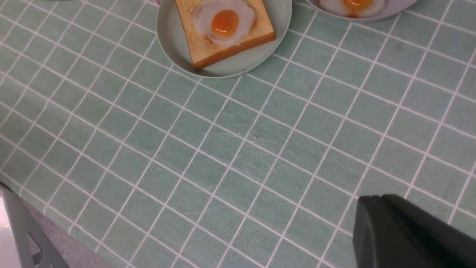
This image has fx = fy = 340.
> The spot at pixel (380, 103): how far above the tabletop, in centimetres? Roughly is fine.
0 centimeters.
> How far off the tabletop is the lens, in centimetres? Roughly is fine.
41 centimeters.
